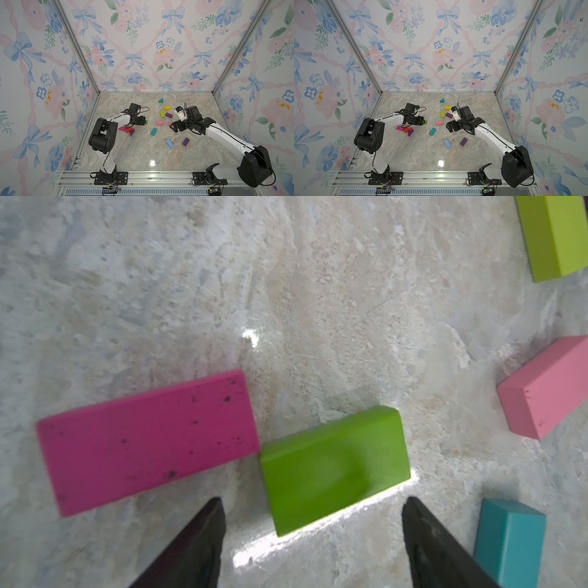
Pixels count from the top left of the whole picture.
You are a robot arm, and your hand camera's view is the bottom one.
Moving straight along its axis, the tool tip reaches the level of the green brick at pixel x=333, y=469 after 1.1 cm.
For the jaws to reach the magenta brick at pixel x=145, y=439, they need to travel 5.4 cm to the left, 2.8 cm up and 0.2 cm forward.
Aligning the claw with the green brick at pixel x=333, y=469 in the gripper's frame takes 0.7 cm to the right and 0.5 cm up.
